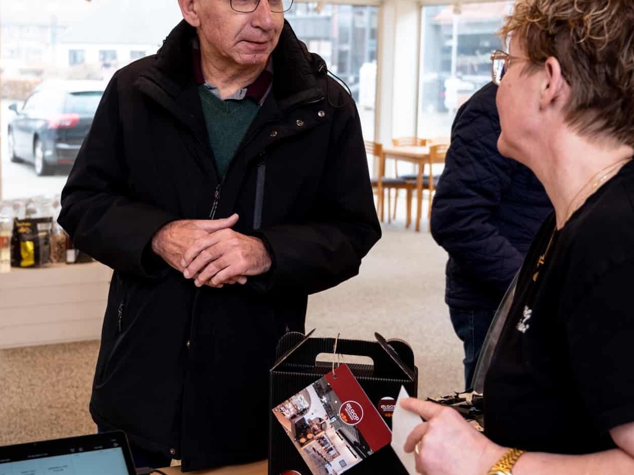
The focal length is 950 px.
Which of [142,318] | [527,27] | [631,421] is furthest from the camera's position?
[142,318]

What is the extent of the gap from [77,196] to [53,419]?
8.94ft

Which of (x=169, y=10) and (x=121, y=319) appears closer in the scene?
(x=121, y=319)

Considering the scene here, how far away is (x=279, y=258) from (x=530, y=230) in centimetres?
93

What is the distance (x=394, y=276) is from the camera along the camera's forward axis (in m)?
7.66

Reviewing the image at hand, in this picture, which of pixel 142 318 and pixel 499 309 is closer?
pixel 499 309

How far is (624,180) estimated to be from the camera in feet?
3.46

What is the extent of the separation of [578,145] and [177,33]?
46.1 inches

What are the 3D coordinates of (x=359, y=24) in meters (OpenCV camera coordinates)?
(0.55, -2.81, 12.52)

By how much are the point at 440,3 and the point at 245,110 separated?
1053 centimetres

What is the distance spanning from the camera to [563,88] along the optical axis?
1.07 metres

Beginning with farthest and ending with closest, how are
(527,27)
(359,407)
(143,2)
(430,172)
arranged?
(143,2) → (430,172) → (359,407) → (527,27)

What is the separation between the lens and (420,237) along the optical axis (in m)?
9.51

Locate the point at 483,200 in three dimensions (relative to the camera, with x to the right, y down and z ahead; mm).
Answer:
(440, -97, 2498)

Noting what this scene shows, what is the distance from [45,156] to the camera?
11.1 metres

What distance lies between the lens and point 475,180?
2.48 m

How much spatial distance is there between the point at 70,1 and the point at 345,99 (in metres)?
9.71

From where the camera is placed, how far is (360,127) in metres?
2.06

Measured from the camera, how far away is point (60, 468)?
137cm

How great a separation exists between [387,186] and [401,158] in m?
0.35

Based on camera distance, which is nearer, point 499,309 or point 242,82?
point 499,309

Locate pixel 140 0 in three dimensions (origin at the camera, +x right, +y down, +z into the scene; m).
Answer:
(-2.07, -2.80, 11.35)

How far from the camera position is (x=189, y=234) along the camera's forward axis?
6.10ft
